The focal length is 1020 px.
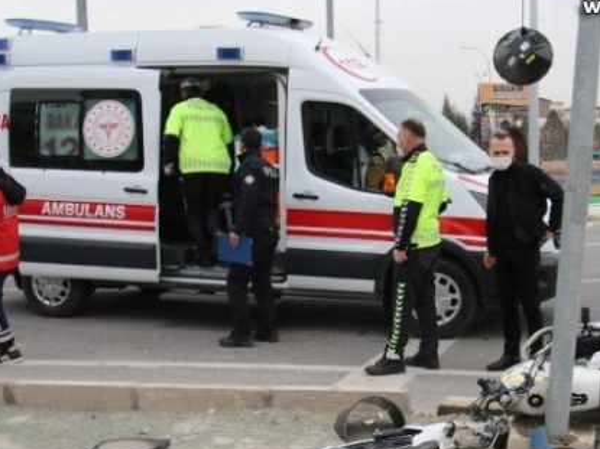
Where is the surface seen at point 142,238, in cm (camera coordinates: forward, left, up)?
(945, 144, -13)

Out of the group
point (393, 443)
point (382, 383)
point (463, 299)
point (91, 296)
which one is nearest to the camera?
point (393, 443)

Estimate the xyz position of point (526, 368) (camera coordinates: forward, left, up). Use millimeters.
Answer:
(5697, -1288, -821)

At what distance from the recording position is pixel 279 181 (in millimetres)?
8774

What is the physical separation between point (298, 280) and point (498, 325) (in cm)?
192

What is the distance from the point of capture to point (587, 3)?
187 inches

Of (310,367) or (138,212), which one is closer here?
(310,367)

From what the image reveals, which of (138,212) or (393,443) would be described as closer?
(393,443)

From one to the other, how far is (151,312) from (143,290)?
848 mm

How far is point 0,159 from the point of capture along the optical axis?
32.9 ft

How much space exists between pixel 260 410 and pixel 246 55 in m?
3.97

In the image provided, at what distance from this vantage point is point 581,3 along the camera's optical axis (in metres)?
4.77

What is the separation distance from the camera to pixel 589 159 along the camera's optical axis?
4906mm

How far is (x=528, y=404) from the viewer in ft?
17.8

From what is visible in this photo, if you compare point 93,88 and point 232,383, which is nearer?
point 232,383

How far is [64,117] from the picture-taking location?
9.79 m

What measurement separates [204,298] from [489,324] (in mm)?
3463

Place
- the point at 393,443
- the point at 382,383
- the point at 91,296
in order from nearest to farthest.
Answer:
the point at 393,443 < the point at 382,383 < the point at 91,296

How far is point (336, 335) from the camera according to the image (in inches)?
361

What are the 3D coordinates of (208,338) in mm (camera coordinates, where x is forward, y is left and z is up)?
(9228, 820, -1031)

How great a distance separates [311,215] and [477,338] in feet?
5.91

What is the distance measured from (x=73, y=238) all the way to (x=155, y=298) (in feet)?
5.95

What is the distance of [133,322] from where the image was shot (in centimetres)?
1009
